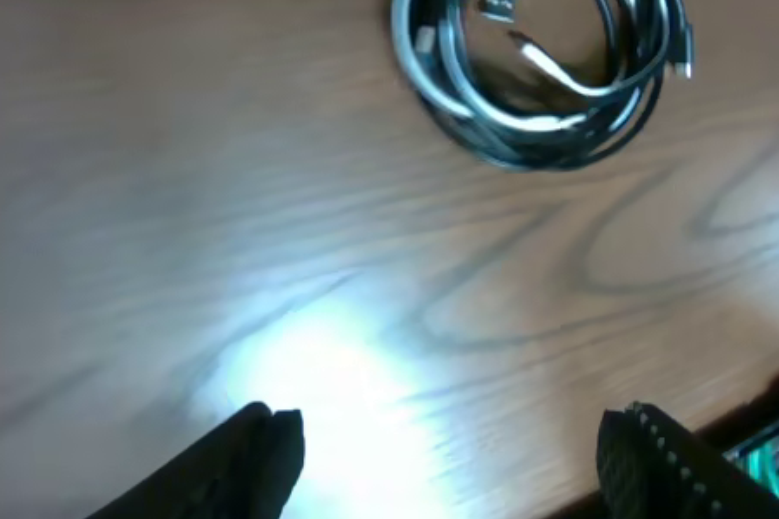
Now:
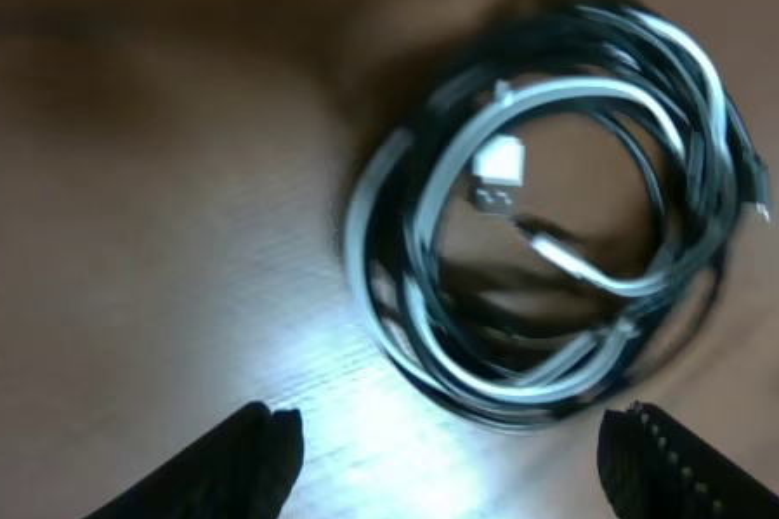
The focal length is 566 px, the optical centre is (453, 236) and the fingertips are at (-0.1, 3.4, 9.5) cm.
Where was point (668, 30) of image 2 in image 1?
out of view
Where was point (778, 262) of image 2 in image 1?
[693, 122]
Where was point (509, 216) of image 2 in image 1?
[509, 27]
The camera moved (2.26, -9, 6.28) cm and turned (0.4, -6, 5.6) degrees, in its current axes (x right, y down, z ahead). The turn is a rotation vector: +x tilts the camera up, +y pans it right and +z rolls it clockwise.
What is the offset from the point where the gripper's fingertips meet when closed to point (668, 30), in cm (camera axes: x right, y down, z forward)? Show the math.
Same point in image 1: out of view, so can't triangulate
Depth by eye ≈ 18.5 cm
Right of the camera = (x − centre x) × depth ÷ focal length = (668 − 453) × 18.5 ÷ 566 = 7.0 cm
Down from the camera = (y − centre y) × depth ÷ focal length = (30 − 236) × 18.5 ÷ 566 = -6.7 cm
Offset = (right, down, depth) − fingertips = (7.0, -6.7, 18.5) − (-0.1, 3.4, 9.5) = (7.1, -10.1, 9.0) cm
Between the fingers? no
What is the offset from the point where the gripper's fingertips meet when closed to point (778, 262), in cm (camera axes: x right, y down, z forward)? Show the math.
Same point in image 1: (693, 122)
Lens distortion: small
Without the rotation = (693, 122) rotated by (-0.4, 6, -5.6) degrees = (753, 93)
Shift in y = 93 − 262 = -169 px
Pixels from centre = 93 − 236 = -143 px
Depth = (focal length × move down − pixels from centre × move ahead) ÷ shift = (566 × (-9) − (-143) × 6.28) ÷ (-169) = (-5094 − (-898.04)) ÷ (-169) = -4195.96 ÷ (-169) = 24.8 cm
Right of the camera ≈ 14.4 cm
Down from the camera ≈ 1.2 cm
Offset = (right, down, depth) − fingertips = (14.4, 1.2, 24.8) − (-0.1, 3.4, 9.5) = (14.5, -2.2, 15.3) cm
Between the fingers? no
